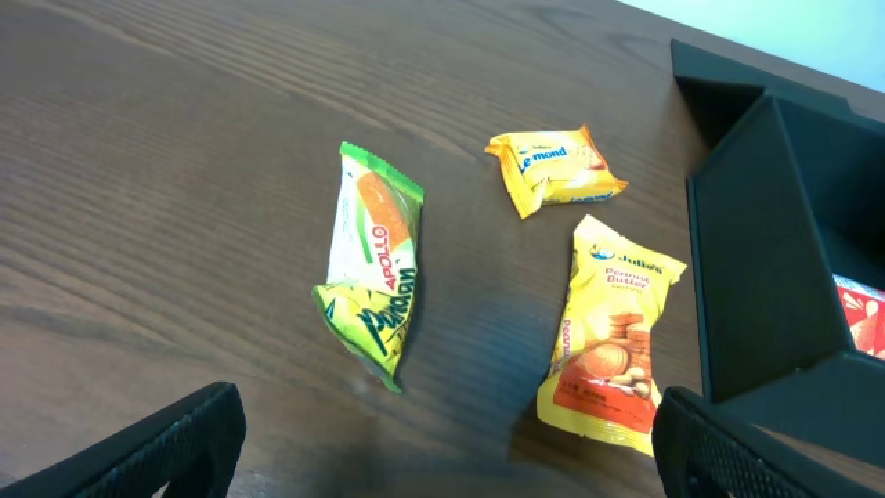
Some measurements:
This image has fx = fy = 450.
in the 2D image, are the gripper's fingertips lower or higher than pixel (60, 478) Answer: higher
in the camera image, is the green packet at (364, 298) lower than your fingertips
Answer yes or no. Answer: no
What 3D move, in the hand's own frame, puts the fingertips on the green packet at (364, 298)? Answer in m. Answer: 0.035 m to the left, 0.033 m down, 0.096 m forward
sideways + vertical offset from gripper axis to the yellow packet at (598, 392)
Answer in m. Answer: 0.068 m to the right, 0.072 m down
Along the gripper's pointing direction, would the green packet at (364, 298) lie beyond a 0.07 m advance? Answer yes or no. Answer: yes
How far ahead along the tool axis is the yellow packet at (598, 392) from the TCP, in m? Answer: 0.080 m
